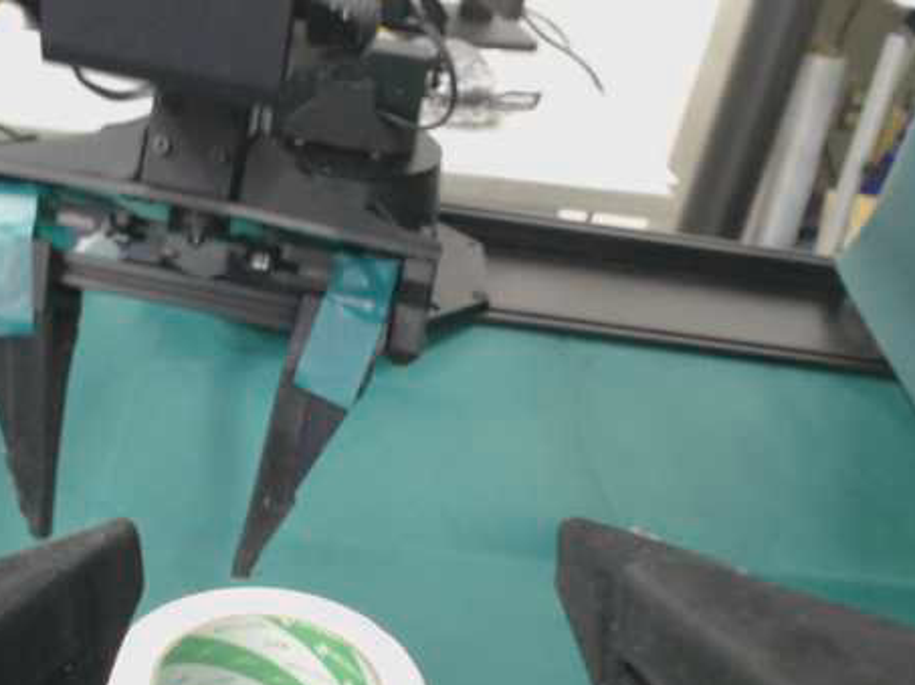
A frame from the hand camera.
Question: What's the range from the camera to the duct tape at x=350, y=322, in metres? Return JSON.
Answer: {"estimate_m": 0.338}

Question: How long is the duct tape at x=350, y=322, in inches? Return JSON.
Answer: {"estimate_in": 1.5}

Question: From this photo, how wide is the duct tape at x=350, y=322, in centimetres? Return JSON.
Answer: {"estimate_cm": 1.8}

